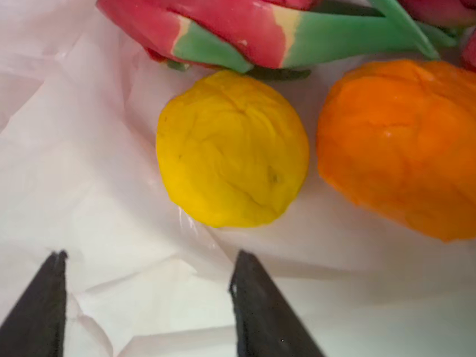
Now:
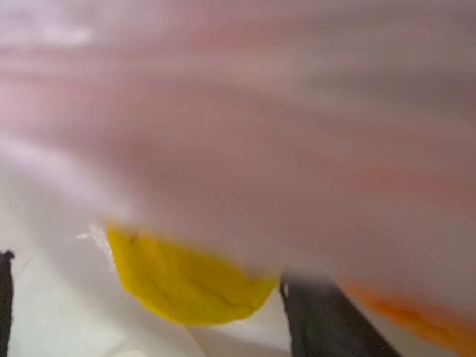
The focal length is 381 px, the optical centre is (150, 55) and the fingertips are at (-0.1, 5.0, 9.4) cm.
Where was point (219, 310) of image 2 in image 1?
[248, 208]
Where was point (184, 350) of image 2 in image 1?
[208, 258]
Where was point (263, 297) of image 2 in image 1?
[284, 203]
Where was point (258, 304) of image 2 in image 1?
[279, 209]
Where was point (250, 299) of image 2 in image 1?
[272, 202]
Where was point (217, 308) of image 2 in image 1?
[246, 205]
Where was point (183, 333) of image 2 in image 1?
[209, 242]
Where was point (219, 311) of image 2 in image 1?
[247, 208]
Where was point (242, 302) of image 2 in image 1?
[267, 203]
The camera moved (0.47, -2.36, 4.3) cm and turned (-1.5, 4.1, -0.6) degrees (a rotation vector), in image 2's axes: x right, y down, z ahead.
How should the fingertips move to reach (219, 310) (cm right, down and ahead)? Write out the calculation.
Match in image 1: (248, 208)
Lens distortion: small
Corrected for the turn = (248, 208) rotated by (1.5, -4.1, 0.6) degrees = (217, 195)
Parallax in y = 195 - 310 = -115 px
Pixels from centre = 195 - 55 = 140 px
Depth = (focal length × move down - pixels from centre × move ahead) / parallax = (381 × (-2.36) - 140 × 4.3) / (-115) = (-899.16 - 602) / (-115) = -1501.16 / (-115) = 13.1 cm
Right of the camera ≈ 2.4 cm
Down from the camera ≈ 8.3 cm
Offset = (right, down, depth) - fingertips = (2.4, 8.3, 13.1) - (-0.1, 5.0, 9.4) = (2.5, 3.3, 3.7) cm
Would closing now pinch that exact spot? no
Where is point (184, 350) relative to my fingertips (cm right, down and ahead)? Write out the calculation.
Match in image 1: (208, 258)
Lens distortion: small
Corrected for the turn = (208, 258) rotated by (1.5, -4.1, 0.6) degrees = (178, 244)
Parallax in y = 244 - 350 = -106 px
Pixels from centre = 244 - 55 = 189 px
Depth = (focal length × move down - pixels from centre × move ahead) / parallax = (381 × (-2.36) - 189 × 4.3) / (-106) = (-899.16 - 812.7) / (-106) = -1711.86 / (-106) = 16.1 cm
Right of the camera ≈ 1.4 cm
Down from the camera ≈ 11.7 cm
Offset = (right, down, depth) - fingertips = (1.4, 11.7, 16.1) - (-0.1, 5.0, 9.4) = (1.5, 6.7, 6.7) cm
Would closing now pinch that exact spot? no
